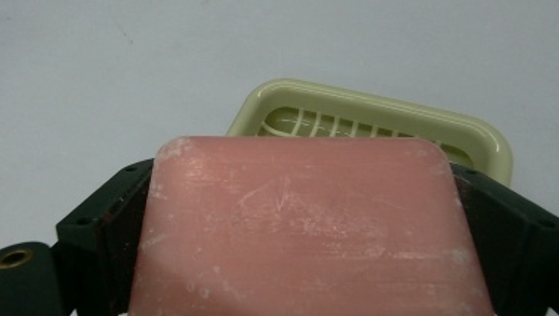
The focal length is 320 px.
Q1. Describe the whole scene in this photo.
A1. A black gripper holds a pink block that looks like a bar of soap, its surface scuffed with whitish marks. Behind it, a pale green dish with a slatted inside rests on a plain, light grey surface.

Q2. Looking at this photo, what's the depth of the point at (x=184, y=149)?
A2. The camera is 7.7 centimetres from the point at (x=184, y=149).

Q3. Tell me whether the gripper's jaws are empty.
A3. No, they aren't empty.

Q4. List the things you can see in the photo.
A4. A pink soap-like block, a pale green slatted dish, black gripper fingers and a light grey surface.

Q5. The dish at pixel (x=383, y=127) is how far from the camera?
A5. Somewhere near 16.3 centimetres.

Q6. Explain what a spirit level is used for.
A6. A spirit level is used to check whether a surface is perfectly horizontal or vertical.

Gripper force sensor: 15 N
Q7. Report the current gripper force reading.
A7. 15 N

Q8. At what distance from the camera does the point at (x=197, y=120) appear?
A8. 21.0 centimetres or so.

